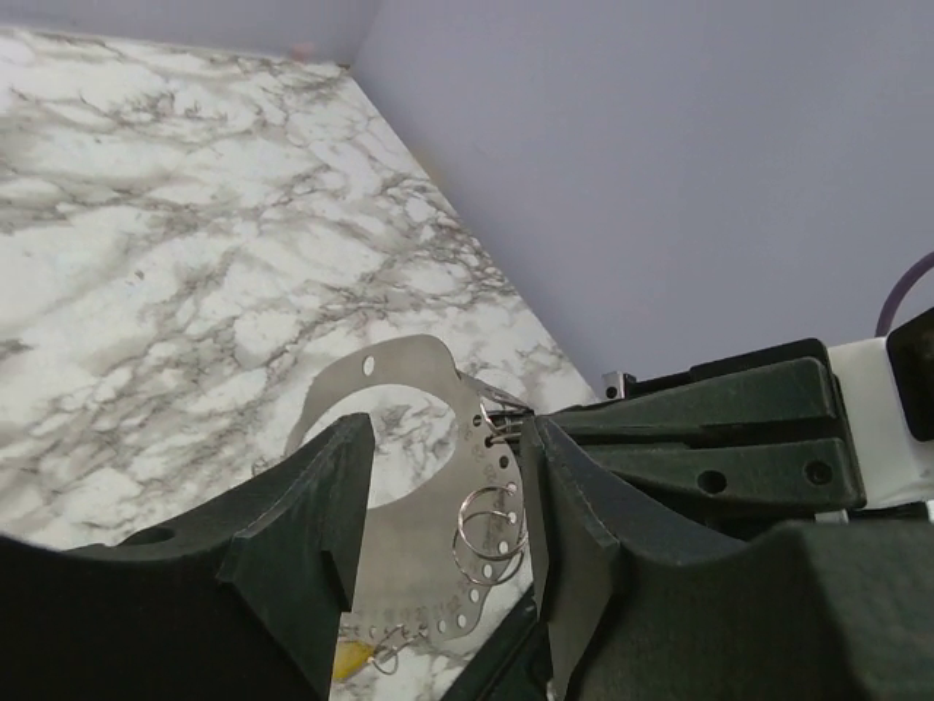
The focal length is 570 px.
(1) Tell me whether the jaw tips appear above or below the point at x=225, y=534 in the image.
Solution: above
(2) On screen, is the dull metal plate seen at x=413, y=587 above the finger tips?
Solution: no
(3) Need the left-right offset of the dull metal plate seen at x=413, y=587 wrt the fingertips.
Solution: left: 1.2 centimeters
